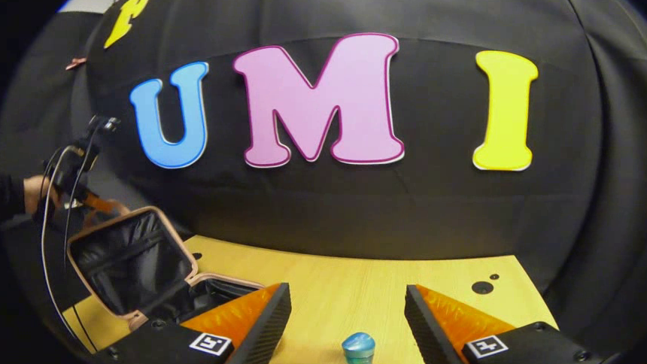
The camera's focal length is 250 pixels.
Is it the spot at (423,58) or the table near (329,282) that's closer to the camera?
the spot at (423,58)

How far is the small blue-capped bottle near (358,353) from where the picture was taken?
0.223 m

Tell me whether the spot at (292,198) is closer to the camera than the spot at (315,95). (yes/no)
no

Distance to the spot at (251,113) exceeds distance to the spot at (477,153) by how much?
0.067 m

Please tell me the depth of the spot at (307,167) as seen from the camera.
0.525 m

What distance is the spot at (362,232) from the camera at?
0.582 m

In three-dimensional space, how far apart are the table near (329,282) and the small blue-capped bottle near (358,353)?
0.341 m

